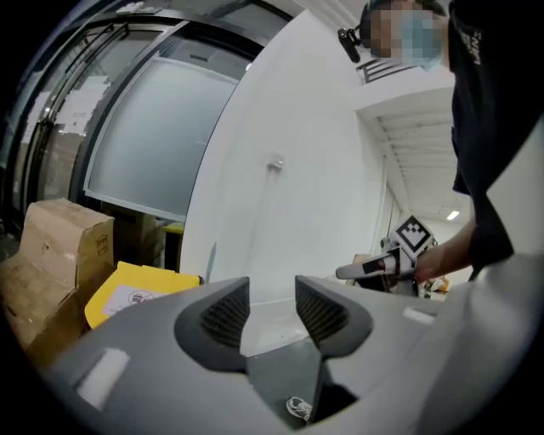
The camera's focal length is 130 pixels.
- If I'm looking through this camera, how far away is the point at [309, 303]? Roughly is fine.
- around 0.09 meters
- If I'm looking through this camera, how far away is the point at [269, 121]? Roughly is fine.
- around 0.64 meters
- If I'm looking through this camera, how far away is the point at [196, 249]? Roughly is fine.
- around 0.54 meters
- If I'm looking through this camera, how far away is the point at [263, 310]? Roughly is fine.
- around 0.54 meters
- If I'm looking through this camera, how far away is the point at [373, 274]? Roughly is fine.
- around 0.18 meters
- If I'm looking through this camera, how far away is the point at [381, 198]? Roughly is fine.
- around 1.72 meters
